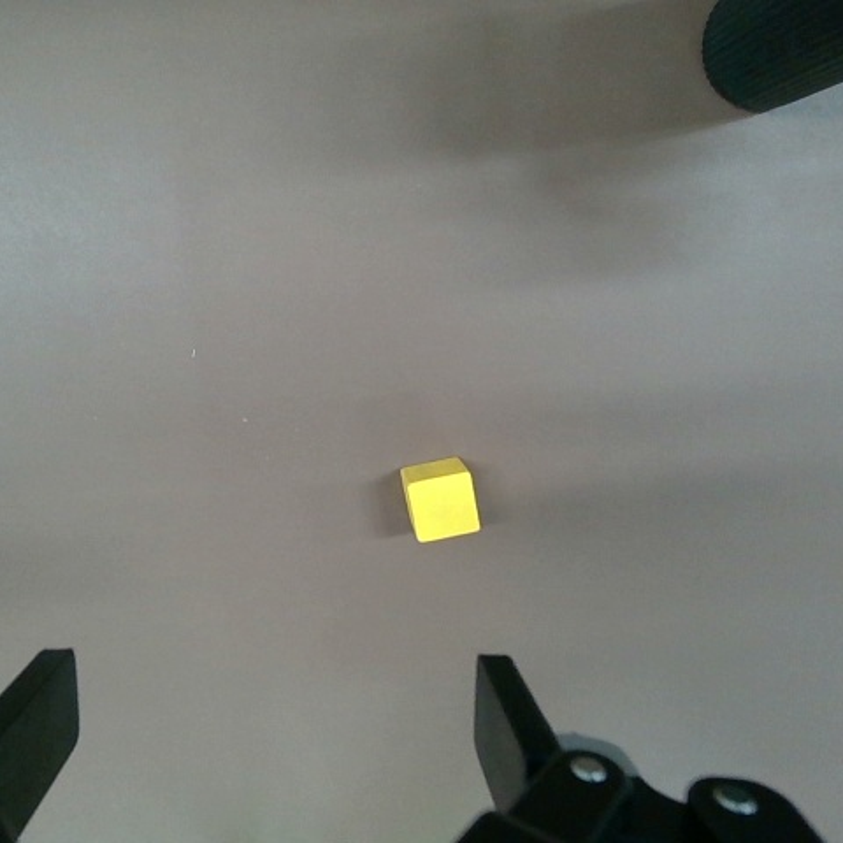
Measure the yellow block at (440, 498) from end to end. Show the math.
Real size ≈ 5.9 cm
Edge pixels: (433, 463), (449, 537)
Size in pixels = √((449 - 433)² + (537 - 463)²) = 76 px
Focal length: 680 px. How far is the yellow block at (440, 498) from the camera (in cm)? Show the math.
Depth = focal length × real size / size in pixels = 680 × 5.9 / 76 = 52.8 cm
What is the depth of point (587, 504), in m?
0.572
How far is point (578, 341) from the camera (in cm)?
54.4
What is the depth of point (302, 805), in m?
0.634
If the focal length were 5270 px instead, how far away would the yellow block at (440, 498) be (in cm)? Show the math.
Depth = focal length × real size / size in pixels = 5270 × 5.9 / 76 = 409.1 cm
